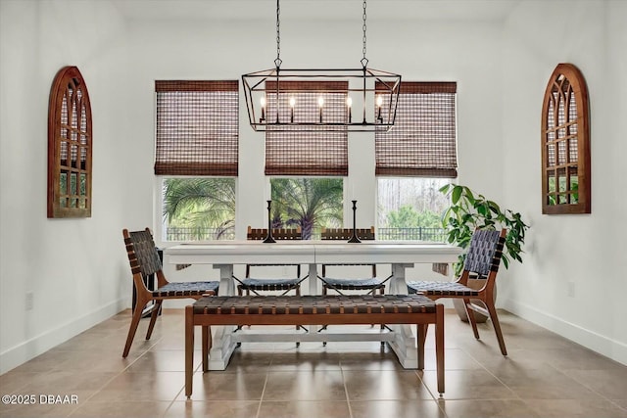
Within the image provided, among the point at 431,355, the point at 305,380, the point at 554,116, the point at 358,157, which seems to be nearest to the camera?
the point at 305,380

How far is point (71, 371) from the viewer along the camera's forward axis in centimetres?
320

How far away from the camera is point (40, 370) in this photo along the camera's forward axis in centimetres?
321

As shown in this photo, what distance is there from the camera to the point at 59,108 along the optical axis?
3.84 metres

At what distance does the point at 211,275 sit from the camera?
5516 millimetres

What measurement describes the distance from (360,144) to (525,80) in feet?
5.87

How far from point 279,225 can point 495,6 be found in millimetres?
3269

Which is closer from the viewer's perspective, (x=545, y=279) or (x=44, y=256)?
(x=44, y=256)

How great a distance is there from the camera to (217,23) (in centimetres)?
553

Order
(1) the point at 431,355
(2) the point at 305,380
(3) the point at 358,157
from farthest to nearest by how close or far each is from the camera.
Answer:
1. (3) the point at 358,157
2. (1) the point at 431,355
3. (2) the point at 305,380

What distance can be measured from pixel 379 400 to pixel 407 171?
10.8 feet

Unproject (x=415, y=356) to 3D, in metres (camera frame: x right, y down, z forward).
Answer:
(0.67, 0.96, 3.25)

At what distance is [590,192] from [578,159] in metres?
0.29

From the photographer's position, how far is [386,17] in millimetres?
5441

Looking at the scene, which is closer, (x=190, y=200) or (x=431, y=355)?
(x=431, y=355)

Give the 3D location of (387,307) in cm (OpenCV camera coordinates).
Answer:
(42, 56, 285)

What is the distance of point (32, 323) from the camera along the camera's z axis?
352cm

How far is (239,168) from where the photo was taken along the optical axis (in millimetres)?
5539

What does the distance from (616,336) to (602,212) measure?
34.5 inches

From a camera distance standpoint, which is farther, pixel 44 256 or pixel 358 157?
pixel 358 157

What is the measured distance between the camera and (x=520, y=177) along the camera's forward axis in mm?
5070

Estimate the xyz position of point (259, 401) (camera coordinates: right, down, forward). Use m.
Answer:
(-0.29, 1.03, 2.66)

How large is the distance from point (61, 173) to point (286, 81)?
8.57ft
